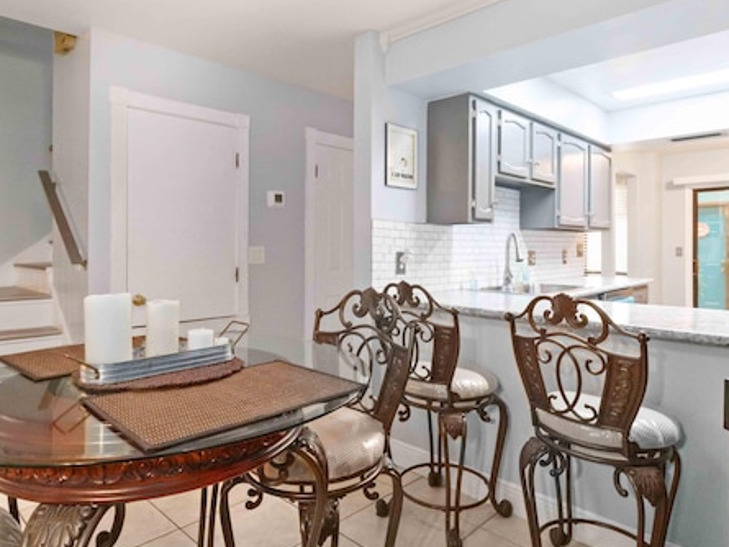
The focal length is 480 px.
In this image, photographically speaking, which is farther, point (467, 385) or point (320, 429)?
point (467, 385)

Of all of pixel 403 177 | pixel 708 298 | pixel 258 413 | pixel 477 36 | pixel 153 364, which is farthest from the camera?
pixel 708 298

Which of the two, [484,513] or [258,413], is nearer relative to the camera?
[258,413]

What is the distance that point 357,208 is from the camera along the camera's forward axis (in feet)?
9.50

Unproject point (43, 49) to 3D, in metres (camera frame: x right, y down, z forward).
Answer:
(-2.66, -1.85, 3.85)

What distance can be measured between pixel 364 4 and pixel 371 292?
5.03ft

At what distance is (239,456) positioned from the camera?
1.08 meters

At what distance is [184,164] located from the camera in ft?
10.2

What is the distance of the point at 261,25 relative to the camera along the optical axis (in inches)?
106

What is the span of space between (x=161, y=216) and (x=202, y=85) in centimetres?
96

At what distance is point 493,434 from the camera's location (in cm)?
239

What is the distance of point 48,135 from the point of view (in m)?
3.97

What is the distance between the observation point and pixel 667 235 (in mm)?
5908

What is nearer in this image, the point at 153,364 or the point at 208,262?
the point at 153,364

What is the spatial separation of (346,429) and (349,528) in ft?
2.86

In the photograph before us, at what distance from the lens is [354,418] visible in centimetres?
159

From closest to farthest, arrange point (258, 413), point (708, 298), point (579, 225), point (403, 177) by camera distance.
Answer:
point (258, 413) → point (403, 177) → point (579, 225) → point (708, 298)

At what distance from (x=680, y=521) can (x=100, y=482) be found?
197cm

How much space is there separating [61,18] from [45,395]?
2351mm

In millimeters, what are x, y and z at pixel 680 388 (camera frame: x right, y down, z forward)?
(1153, 421, 1795)

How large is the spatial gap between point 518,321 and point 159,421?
1.65m

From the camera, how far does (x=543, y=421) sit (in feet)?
5.69

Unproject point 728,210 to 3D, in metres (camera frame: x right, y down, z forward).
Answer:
(4.22, -0.74, 5.68)
